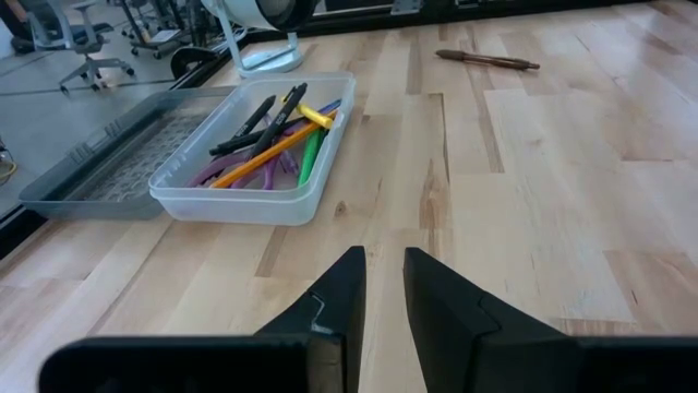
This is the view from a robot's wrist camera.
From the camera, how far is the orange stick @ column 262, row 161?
About 30.0 cm
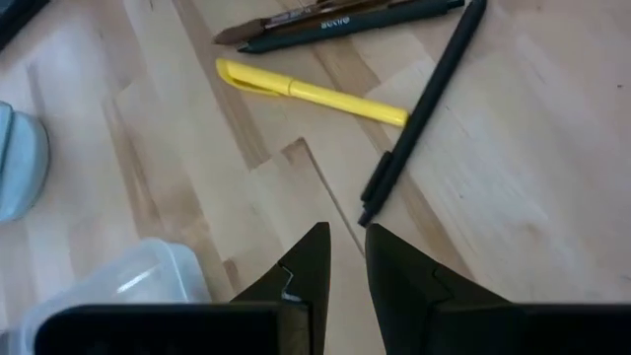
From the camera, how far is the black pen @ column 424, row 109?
About 17.1 cm
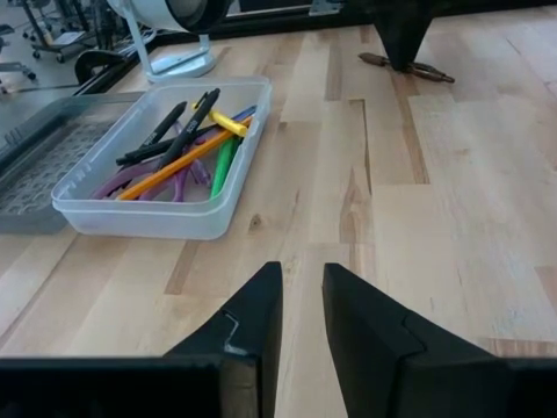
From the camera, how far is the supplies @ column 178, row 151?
About 31.5 cm
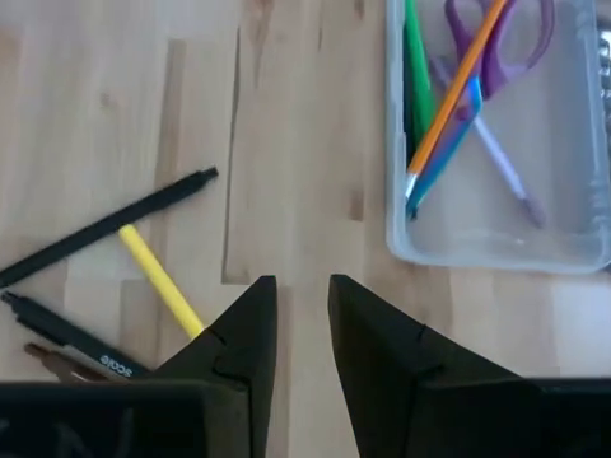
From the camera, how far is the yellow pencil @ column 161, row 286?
About 22.6 cm
